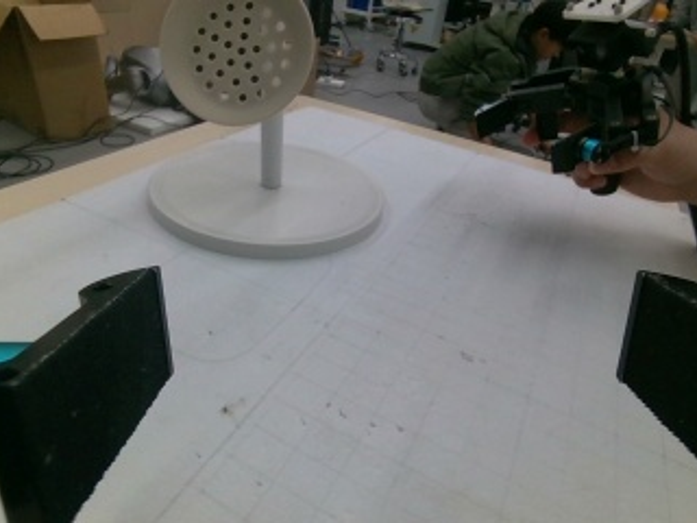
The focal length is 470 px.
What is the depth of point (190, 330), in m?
0.282
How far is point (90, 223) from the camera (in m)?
0.364
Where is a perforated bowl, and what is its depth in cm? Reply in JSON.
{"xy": [236, 42], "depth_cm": 31.6}
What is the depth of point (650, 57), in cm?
35.3
